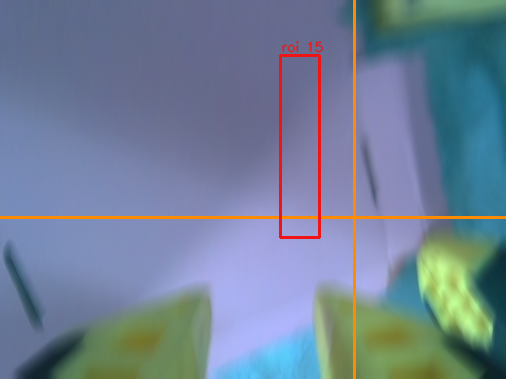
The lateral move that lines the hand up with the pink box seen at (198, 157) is 39 mm to the left.
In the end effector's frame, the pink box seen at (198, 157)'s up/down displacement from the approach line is 7 mm up.
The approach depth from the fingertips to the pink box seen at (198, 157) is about 112 mm.
